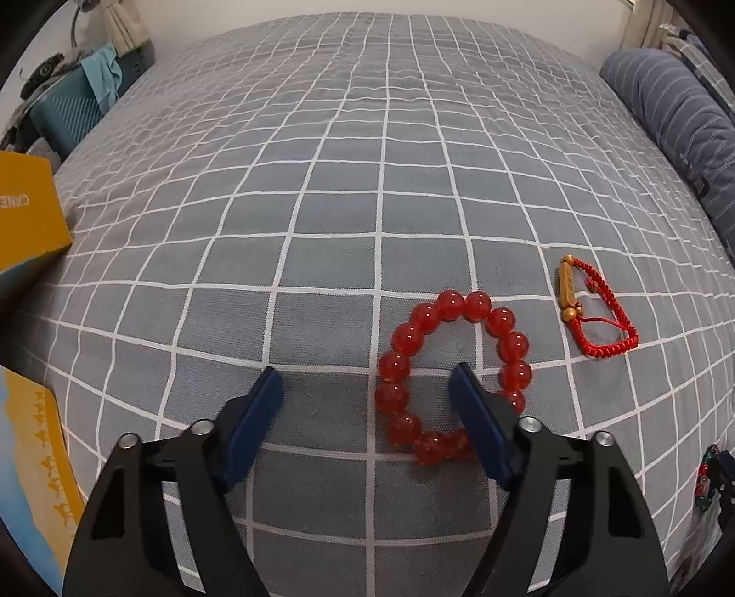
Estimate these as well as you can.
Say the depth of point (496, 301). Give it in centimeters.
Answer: 13.0
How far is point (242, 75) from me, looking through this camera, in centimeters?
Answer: 36.0
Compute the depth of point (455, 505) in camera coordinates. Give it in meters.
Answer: 0.086
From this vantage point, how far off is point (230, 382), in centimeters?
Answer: 11.1
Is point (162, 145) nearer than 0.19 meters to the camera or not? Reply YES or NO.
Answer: NO
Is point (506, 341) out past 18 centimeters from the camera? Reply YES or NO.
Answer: NO
